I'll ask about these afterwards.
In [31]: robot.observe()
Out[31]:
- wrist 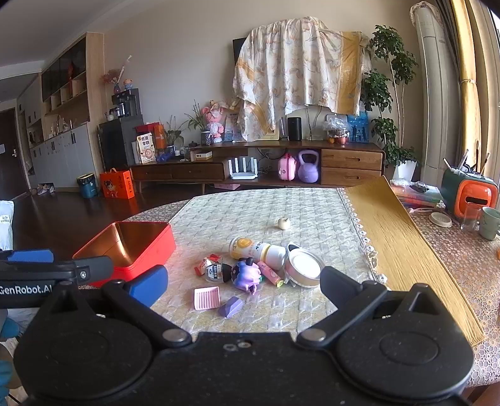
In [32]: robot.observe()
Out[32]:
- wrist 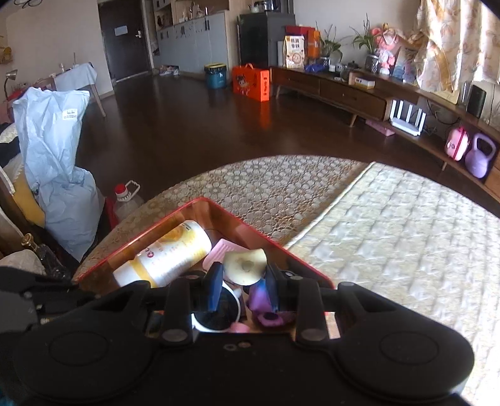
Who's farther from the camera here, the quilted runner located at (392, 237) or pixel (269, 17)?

pixel (269, 17)

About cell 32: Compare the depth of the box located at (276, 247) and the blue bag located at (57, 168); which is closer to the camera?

the box

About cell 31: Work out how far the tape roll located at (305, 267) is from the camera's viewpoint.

0.38 metres

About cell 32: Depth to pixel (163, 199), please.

0.36 metres

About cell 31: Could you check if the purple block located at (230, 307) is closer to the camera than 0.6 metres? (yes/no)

yes

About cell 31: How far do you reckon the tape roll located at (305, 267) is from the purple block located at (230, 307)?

0.14 metres

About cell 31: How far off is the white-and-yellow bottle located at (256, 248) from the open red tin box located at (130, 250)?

0.34 metres

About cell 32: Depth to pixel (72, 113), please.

0.62 metres

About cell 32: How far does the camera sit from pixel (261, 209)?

0.34 metres

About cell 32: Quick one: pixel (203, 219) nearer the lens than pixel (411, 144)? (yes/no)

yes

